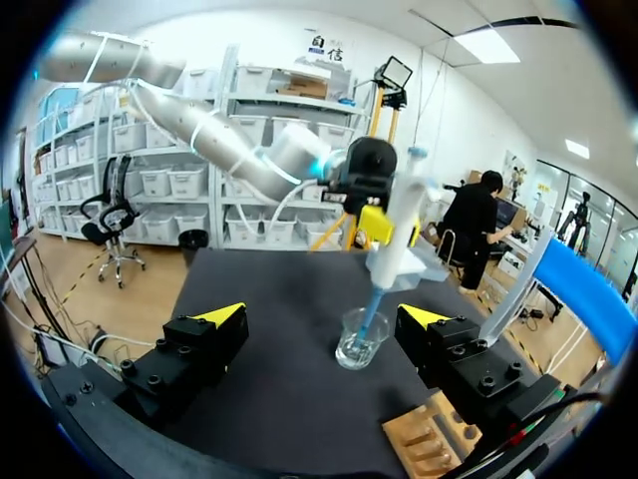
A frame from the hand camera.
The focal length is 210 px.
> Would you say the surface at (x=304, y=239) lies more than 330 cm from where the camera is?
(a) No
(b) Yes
(a) No
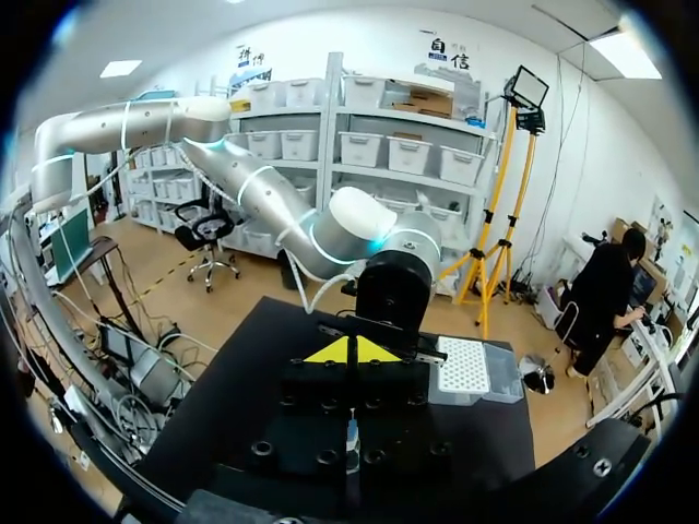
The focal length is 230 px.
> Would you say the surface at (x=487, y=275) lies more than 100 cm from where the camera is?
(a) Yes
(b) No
(a) Yes
